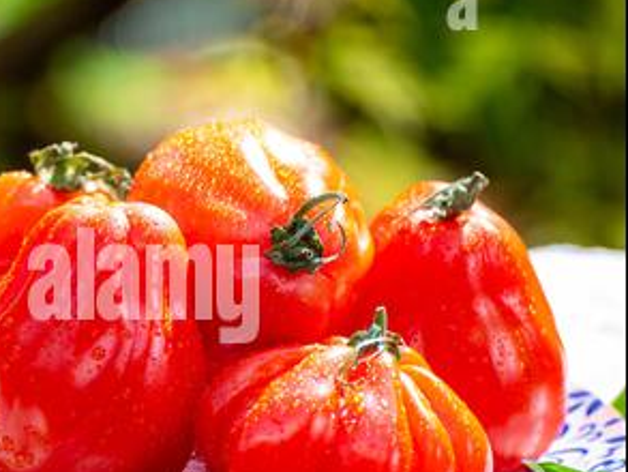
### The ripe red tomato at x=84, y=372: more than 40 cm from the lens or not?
yes

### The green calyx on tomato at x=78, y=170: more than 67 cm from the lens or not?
yes

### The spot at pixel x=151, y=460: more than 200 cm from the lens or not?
no

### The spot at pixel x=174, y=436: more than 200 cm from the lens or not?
no

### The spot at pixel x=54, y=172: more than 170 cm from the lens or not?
no

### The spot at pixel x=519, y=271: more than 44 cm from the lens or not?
yes

